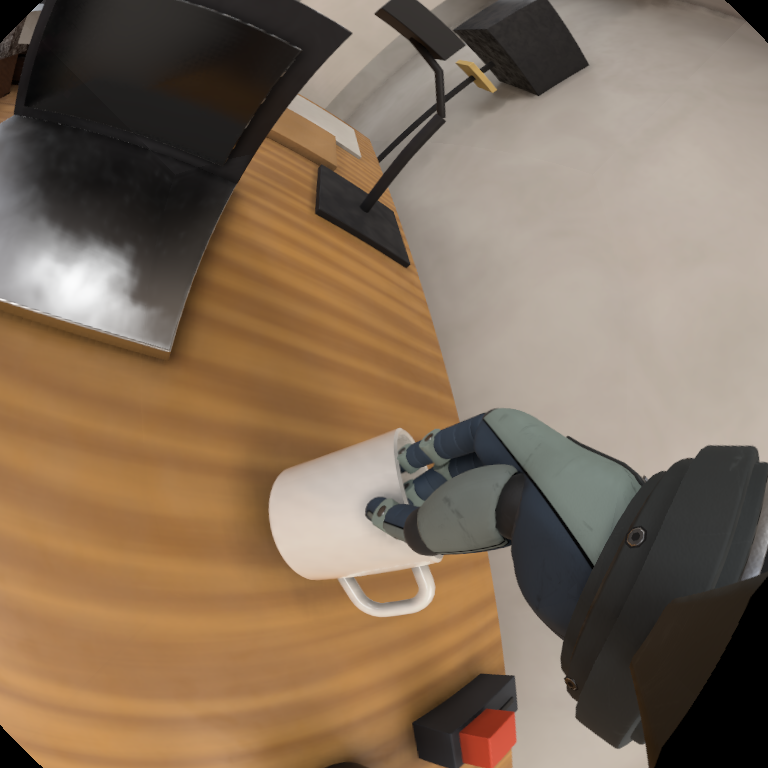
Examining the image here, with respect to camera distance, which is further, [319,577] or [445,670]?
[445,670]

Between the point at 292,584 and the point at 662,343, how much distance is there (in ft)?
2.506

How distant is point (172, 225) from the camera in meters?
0.233

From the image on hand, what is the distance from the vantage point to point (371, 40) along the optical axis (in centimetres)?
72.2

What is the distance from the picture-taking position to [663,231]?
1.553ft

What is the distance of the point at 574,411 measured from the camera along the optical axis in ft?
2.000

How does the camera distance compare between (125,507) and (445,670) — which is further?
(445,670)

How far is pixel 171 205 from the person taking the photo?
240 millimetres

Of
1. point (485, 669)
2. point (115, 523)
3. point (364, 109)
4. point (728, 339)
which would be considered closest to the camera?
point (115, 523)

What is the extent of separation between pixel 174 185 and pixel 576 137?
117.3 centimetres

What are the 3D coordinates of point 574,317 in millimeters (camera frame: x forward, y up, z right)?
(650, 163, 468)

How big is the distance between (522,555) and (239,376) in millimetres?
250

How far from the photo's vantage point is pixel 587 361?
0.608 meters

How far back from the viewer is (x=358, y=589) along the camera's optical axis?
18.1 centimetres

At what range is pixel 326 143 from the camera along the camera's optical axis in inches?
24.40

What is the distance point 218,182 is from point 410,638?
1.879ft

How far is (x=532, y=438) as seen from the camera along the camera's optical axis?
8.2 cm

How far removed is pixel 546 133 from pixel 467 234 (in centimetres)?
54.9

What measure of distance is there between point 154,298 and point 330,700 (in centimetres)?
35.9

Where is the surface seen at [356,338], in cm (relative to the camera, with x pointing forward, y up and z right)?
(38.3, 5.7, -3.4)

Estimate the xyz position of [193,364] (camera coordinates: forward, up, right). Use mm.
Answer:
(220, 16, -156)

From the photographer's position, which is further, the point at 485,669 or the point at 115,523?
the point at 485,669

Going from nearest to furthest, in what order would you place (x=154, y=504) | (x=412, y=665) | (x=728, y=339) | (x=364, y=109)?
(x=154, y=504) → (x=412, y=665) → (x=728, y=339) → (x=364, y=109)
